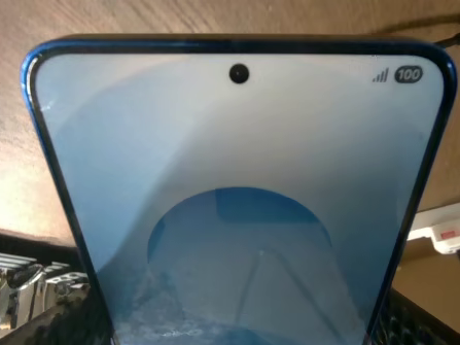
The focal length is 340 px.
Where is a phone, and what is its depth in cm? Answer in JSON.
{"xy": [240, 148], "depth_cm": 6.5}
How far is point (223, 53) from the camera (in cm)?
5.7
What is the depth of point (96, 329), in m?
0.09
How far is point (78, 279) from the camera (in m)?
0.49
